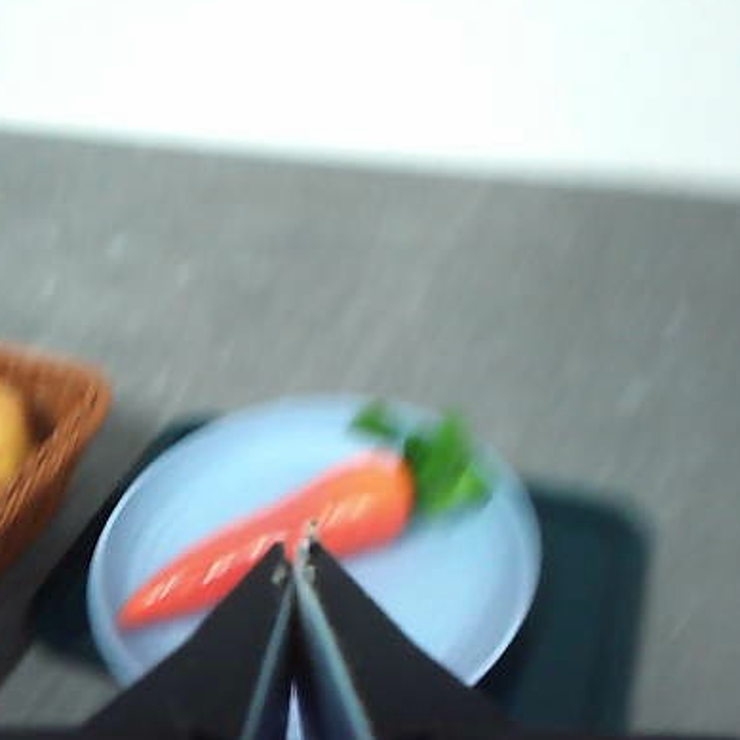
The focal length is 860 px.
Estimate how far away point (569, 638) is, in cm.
36.6
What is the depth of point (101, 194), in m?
0.763
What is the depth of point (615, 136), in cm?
67.9
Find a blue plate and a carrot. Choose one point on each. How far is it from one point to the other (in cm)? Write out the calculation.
Blue plate: pixel (455, 581), depth ≈ 38.8 cm
Carrot: pixel (362, 501), depth ≈ 38.9 cm
Difference across the image ≈ 5.5 cm
Depth difference = 38.9 - 38.8 = 0.1 cm
Distance = √(difference across the image² + depth difference²) = √(5.5² + 0.1²) = 5.5 cm
